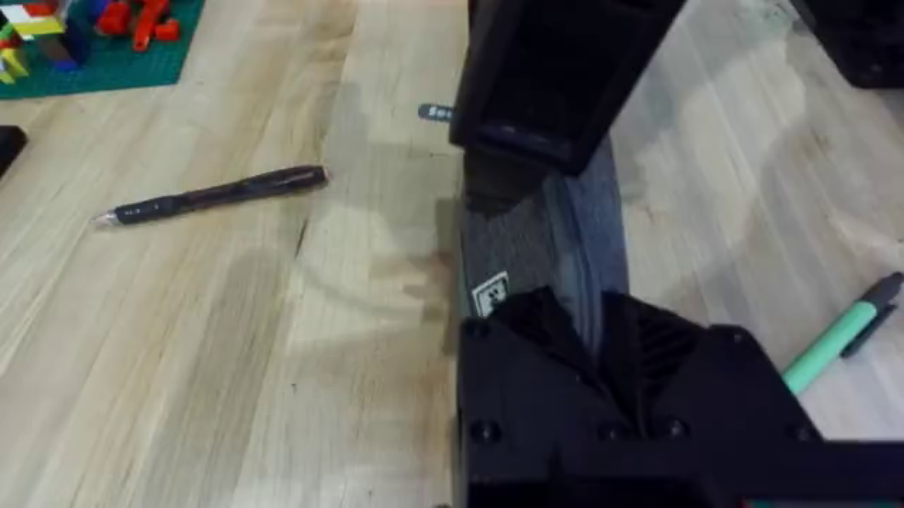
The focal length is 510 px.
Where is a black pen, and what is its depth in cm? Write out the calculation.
Pixel: (212, 196)
Endpoints: (93, 221), (327, 174)
Apparent size = √((327 - 93)² + (221 - 174)²) = 239 px
True size ≈ 14.9 cm
Distance = focal length × true size / apparent size = 510 × 14.9 / 239 = 31.8 cm
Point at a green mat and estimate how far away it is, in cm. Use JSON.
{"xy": [98, 41], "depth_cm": 43.1}
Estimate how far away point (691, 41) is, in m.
0.42
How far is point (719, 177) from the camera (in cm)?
32.8
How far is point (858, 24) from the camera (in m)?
0.40
